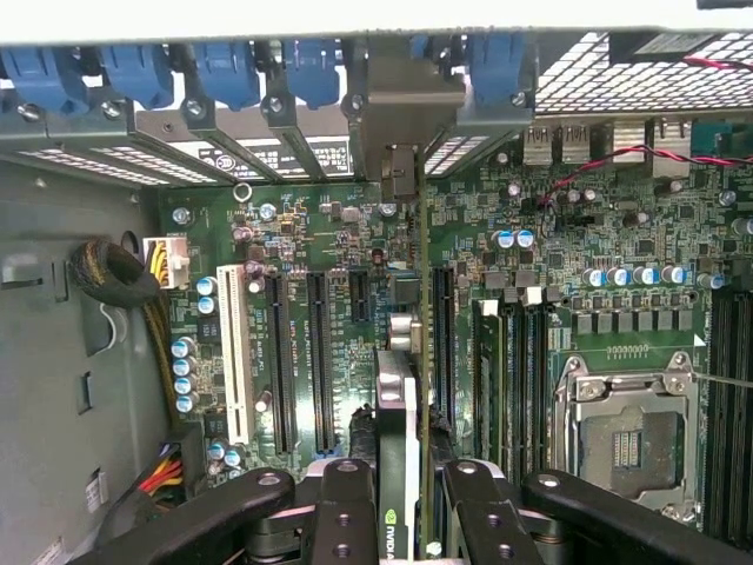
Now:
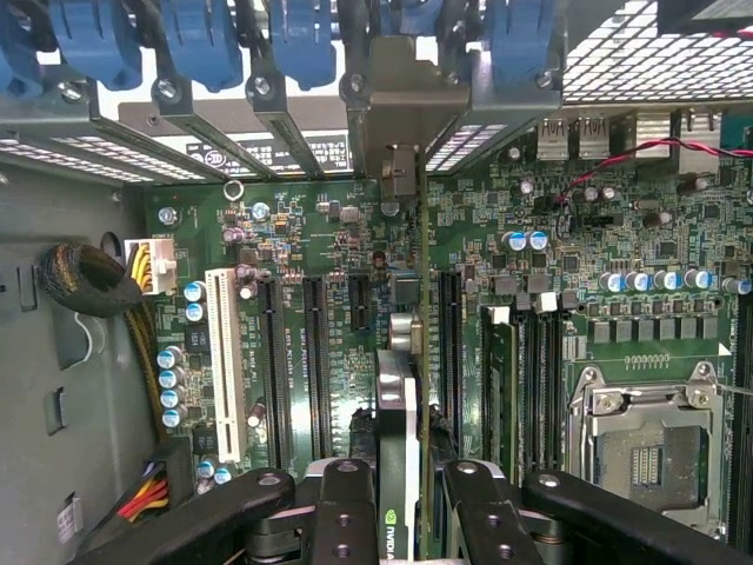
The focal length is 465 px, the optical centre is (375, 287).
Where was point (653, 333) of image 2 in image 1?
[632, 325]
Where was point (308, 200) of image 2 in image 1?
[312, 201]
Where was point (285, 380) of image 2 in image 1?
[290, 369]
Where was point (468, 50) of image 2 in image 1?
[453, 73]
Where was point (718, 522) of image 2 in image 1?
[693, 501]
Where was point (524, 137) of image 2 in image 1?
[511, 143]
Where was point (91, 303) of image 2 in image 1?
[116, 295]
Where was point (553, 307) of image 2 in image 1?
[538, 300]
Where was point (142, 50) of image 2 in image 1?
[174, 74]
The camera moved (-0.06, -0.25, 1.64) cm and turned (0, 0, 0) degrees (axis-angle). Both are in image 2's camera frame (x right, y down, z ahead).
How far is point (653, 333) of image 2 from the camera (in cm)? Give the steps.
In image 1: (632, 325)
Lens distortion: small
Without the rotation = (632, 325) rotated by (0, 0, 0) degrees = (632, 325)
Disparity in x = 632 - 653 = -21 px
Pixels from centre = 632 - 375 = 257 px
Depth = (focal length * move right - pixels from centre * move ahead) / disparity = (465 * (-0.06) - 257 * 1.64) / (-21) = (-27.9 - 421.48) / (-21) = -449.38 / (-21) = 21.4 cm
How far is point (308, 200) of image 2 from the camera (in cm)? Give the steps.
In image 1: (312, 201)
Lens distortion: small
Without the rotation = (312, 201) rotated by (0, 0, 0) degrees = (312, 201)
Disparity in x = 312 - 308 = 4 px, too small to triangulate
Estimated depth ≈ 20.9 cm
